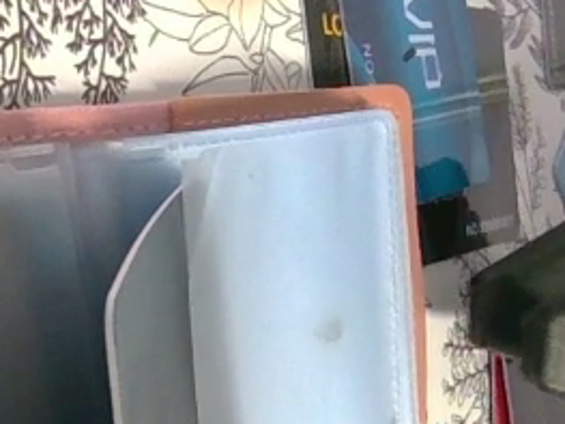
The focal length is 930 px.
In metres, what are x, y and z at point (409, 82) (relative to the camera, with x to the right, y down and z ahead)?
(0.024, -0.025, 0.194)

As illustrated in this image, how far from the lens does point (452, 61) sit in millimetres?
211

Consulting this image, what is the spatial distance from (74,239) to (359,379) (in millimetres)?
58

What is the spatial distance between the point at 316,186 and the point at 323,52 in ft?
0.136

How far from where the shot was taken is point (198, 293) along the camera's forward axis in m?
0.118

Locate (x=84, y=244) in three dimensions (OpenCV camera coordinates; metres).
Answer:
(-0.023, 0.004, 0.106)

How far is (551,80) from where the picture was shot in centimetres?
26.4

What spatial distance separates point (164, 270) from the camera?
0.112m

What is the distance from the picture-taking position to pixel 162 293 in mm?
111

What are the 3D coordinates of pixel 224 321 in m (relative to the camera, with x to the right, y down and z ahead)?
(-0.008, 0.014, 0.122)

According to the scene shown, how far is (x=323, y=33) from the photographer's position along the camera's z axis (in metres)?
0.171

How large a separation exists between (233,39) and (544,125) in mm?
131

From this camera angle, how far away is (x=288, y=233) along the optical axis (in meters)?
0.132

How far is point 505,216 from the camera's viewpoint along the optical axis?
23.2 cm

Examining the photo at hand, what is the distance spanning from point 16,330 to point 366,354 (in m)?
0.065

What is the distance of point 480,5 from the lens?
230 millimetres
